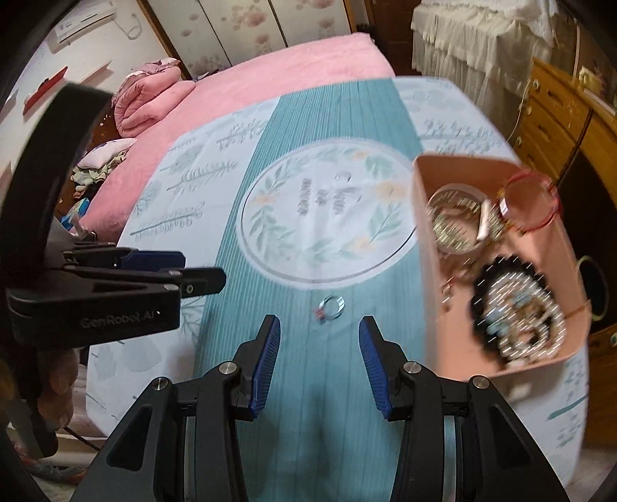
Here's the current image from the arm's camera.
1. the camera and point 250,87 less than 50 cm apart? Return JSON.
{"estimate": false}
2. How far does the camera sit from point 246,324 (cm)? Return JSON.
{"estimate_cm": 20.0}
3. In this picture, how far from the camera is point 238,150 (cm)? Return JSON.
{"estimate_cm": 33.7}
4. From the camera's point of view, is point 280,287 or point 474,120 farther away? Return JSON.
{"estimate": "point 474,120"}
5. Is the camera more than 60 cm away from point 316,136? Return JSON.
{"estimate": false}
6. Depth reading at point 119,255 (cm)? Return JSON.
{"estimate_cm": 12.9}
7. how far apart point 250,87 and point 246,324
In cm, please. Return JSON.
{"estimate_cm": 116.4}
